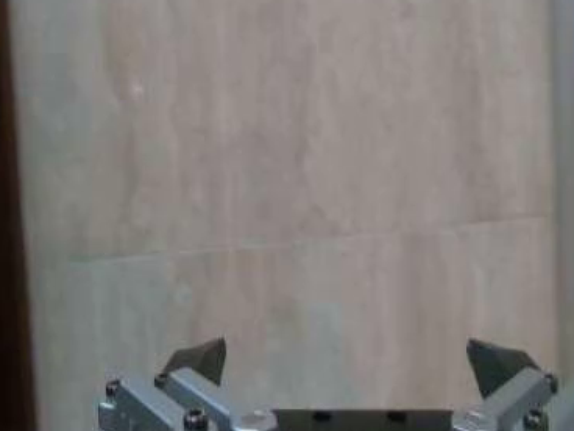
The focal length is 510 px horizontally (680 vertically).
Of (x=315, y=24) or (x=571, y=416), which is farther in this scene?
(x=315, y=24)

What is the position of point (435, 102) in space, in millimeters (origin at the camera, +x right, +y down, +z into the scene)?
(144, -82, 472)

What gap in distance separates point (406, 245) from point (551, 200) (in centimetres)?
14.9

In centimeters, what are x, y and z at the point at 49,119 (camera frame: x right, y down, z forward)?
(-21.5, -6.6, 46.8)

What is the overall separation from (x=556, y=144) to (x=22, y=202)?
0.50 metres

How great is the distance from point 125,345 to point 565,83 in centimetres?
45.4

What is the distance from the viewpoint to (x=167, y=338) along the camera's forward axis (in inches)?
19.02

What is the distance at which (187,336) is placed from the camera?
1.584 feet

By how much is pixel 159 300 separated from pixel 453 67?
32.3 centimetres

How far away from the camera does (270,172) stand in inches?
18.66

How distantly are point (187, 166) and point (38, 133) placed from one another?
0.14 metres

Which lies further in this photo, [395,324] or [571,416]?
[395,324]

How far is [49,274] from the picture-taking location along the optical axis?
1.566 ft

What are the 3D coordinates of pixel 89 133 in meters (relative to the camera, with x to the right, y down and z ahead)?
(-0.179, -0.057, 0.469)

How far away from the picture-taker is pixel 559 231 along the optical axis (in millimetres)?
472

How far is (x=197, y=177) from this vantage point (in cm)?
47.3

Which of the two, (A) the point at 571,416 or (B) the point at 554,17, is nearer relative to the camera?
(A) the point at 571,416

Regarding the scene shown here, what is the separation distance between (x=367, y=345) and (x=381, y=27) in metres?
0.23

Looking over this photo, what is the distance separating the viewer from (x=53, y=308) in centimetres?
47.9

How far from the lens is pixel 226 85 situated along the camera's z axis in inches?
18.42

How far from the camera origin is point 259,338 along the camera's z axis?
48.4cm
